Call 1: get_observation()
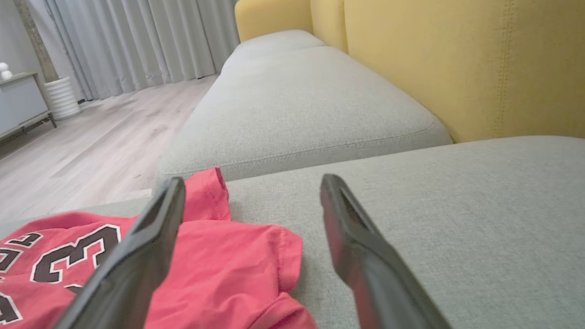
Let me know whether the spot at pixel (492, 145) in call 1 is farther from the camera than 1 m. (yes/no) No.
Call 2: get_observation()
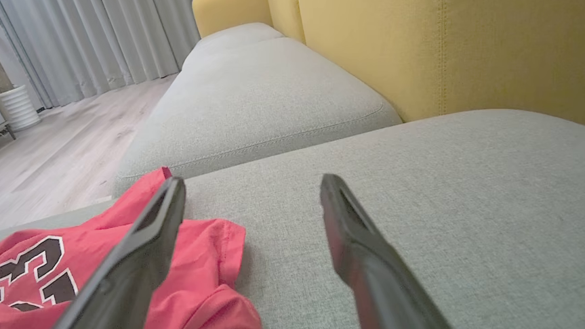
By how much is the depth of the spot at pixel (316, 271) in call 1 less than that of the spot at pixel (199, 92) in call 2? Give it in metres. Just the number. 0.566
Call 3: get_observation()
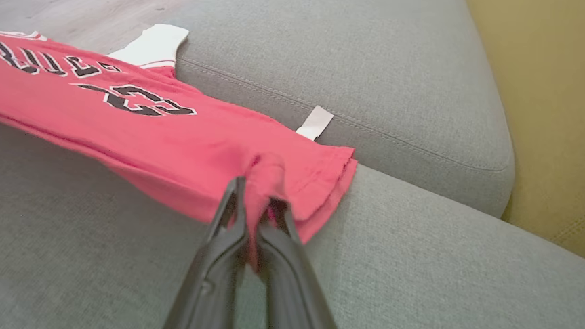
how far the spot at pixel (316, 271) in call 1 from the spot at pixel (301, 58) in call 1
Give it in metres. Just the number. 1.075
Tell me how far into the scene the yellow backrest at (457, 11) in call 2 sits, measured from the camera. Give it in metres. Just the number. 0.497
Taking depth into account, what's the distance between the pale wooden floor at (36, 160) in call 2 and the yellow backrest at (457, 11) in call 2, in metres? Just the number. 2.226
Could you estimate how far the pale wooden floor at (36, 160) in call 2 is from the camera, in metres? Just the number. 1.828
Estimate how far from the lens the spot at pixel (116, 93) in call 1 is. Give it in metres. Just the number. 3.561
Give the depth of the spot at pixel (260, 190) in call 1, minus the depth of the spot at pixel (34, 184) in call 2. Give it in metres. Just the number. -1.111
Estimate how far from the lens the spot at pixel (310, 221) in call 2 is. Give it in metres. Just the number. 0.285
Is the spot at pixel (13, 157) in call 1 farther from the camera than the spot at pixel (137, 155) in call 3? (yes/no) Yes.
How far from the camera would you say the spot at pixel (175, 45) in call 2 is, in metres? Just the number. 3.317
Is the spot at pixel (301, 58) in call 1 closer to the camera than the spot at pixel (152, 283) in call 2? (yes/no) No.
